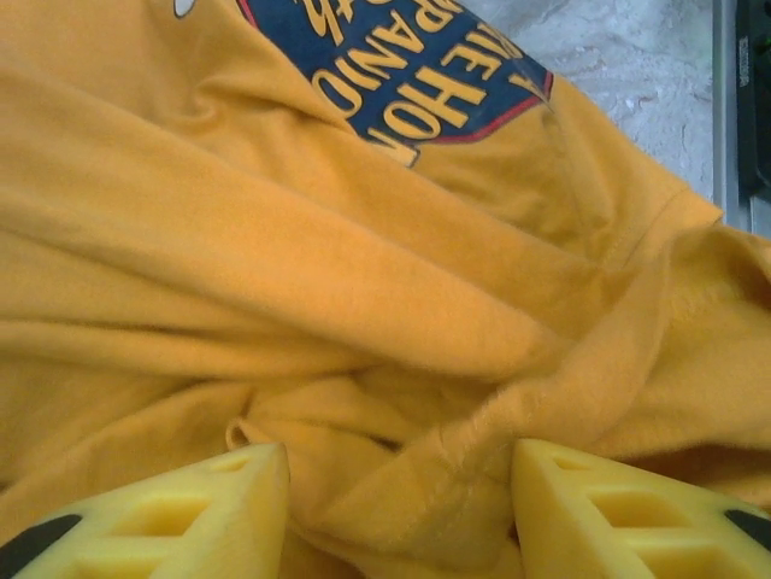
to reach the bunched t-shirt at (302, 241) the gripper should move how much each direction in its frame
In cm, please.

Left 2.2 cm, up 3.5 cm, forward 3.3 cm.

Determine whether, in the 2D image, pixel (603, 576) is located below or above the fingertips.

Below.

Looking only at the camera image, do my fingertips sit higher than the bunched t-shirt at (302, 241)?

No.

